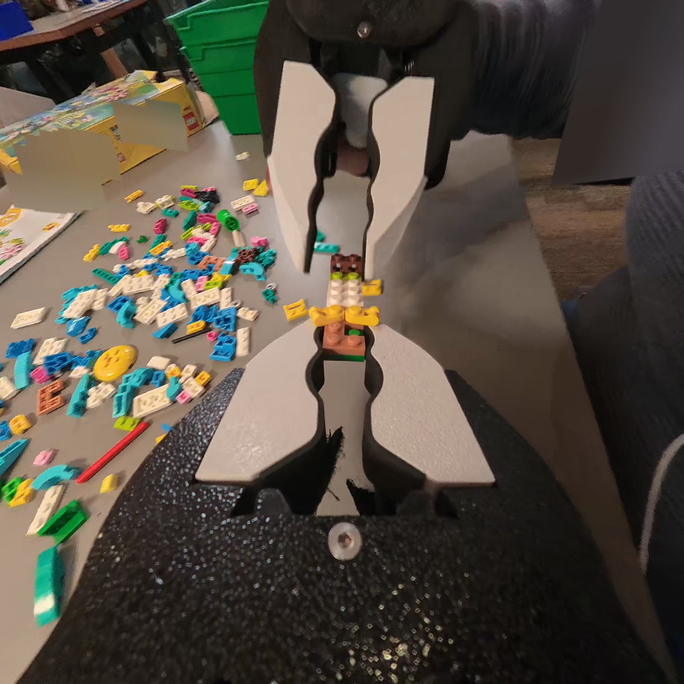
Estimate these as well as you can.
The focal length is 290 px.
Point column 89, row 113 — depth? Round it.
0.41 metres
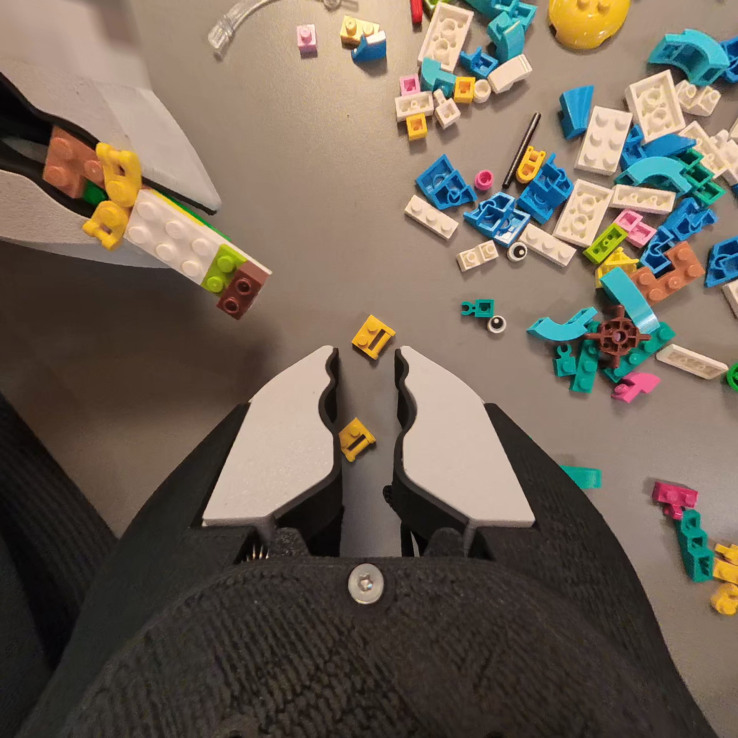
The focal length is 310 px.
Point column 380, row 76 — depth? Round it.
0.14 metres
